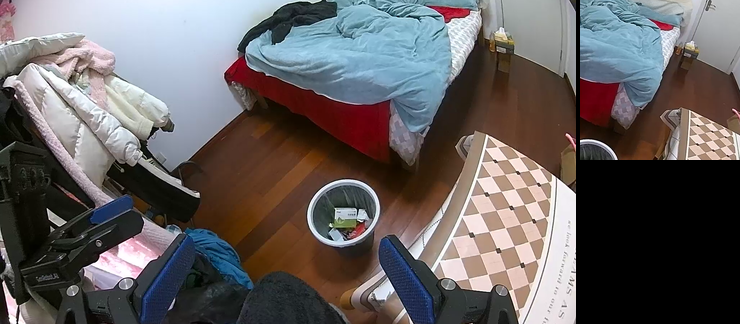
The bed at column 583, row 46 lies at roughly 2.6 ft from the camera.
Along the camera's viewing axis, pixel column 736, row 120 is 4.7 ft out.
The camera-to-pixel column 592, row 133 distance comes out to 3.3 ft.
